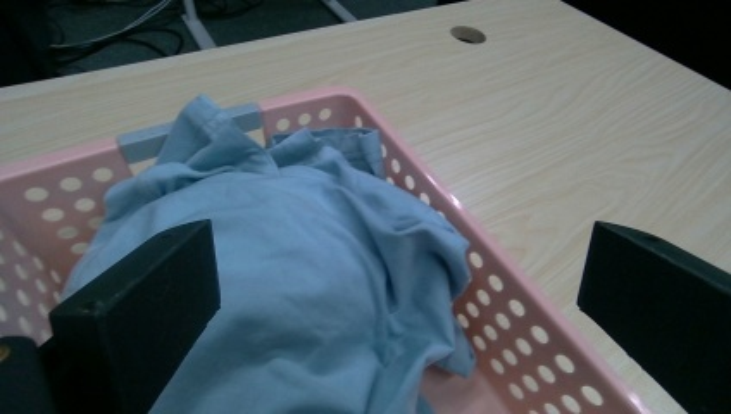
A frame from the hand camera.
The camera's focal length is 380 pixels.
**Question:** how far away is the near-side basket wall seen at (507,318) from the camera in this shot
A) 18.8 centimetres B) 34.9 centimetres
**Answer:** A

**Question:** Estimate the true distance between pixel (71,85) and the near-side basket wall seen at (507,318).
A) 22.3 centimetres B) 43.0 centimetres
**Answer:** B

**Question:** Give the depth of pixel (71,85) relative to the camera.
A) 17.5 centimetres B) 72.9 centimetres C) 35.7 centimetres D) 148.5 centimetres
**Answer:** C

**Question:** What depth would a depth sensor at the camera report for pixel (562,226)?
A) 31.1 centimetres B) 6.2 centimetres C) 18.2 centimetres D) 10.6 centimetres
**Answer:** A

**Question:** What depth would a depth sensor at the camera report for pixel (230,97)?
A) 174.5 centimetres B) 37.2 centimetres C) 104.2 centimetres D) 62.3 centimetres
**Answer:** B

**Question:** So how far is pixel (430,354) from pixel (304,163)?
A) 14.1 centimetres B) 6.7 centimetres C) 29.8 centimetres D) 3.2 centimetres
**Answer:** A

**Question:** How distant is pixel (230,97) from pixel (340,383)?
A) 30.5 centimetres B) 15.9 centimetres
**Answer:** A

**Question:** quick q: pixel (430,354) under 40 centimetres from the cam?
A) Yes B) No
**Answer:** A

